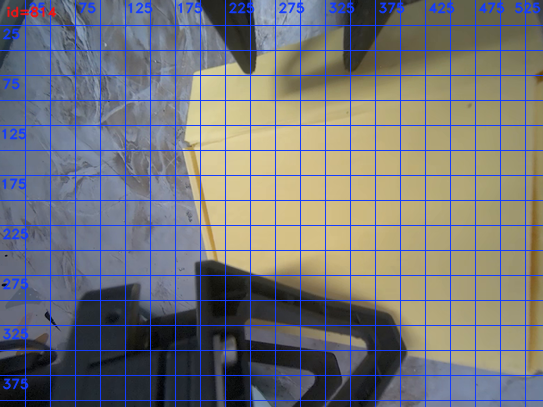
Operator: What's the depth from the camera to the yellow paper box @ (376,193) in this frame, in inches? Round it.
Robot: 4
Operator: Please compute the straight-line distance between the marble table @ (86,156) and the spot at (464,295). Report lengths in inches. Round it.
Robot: 12
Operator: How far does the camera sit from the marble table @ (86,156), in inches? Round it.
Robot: 10
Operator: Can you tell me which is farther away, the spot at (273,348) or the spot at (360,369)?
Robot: spot at (273,348)
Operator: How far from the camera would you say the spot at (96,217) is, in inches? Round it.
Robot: 11
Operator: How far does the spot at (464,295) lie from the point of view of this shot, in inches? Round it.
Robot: 3
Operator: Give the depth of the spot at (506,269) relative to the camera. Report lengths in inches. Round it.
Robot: 3
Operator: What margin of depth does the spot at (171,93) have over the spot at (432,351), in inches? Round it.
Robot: 3
